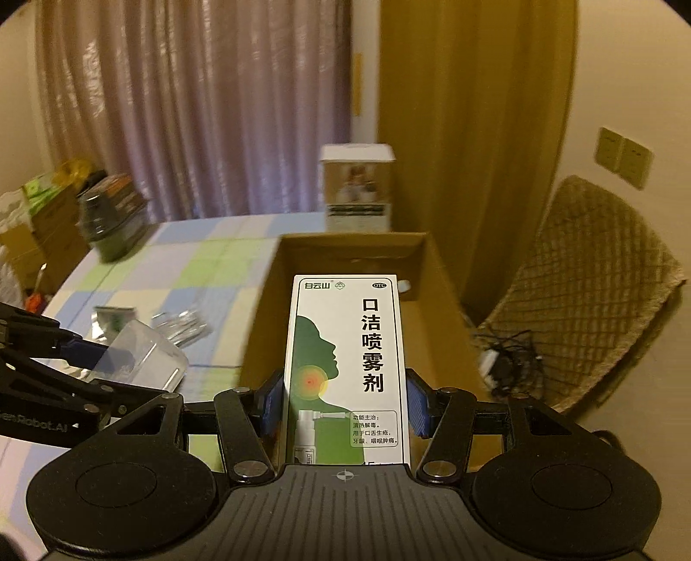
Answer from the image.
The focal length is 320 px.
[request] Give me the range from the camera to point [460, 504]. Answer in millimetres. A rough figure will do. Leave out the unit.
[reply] 47
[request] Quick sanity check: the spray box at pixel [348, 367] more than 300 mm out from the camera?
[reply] No
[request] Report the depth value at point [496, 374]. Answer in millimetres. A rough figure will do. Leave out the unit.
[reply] 741
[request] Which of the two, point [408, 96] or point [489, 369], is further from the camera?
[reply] point [489, 369]
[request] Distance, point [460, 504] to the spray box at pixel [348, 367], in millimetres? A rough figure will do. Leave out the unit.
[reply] 88
